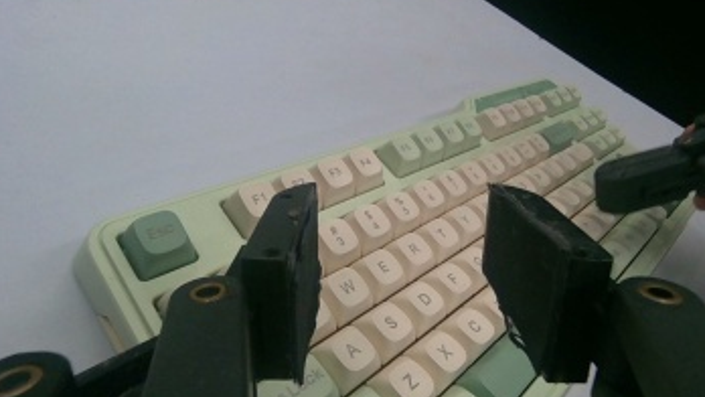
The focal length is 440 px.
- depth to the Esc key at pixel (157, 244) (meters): 0.138
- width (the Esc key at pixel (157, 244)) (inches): 0.8
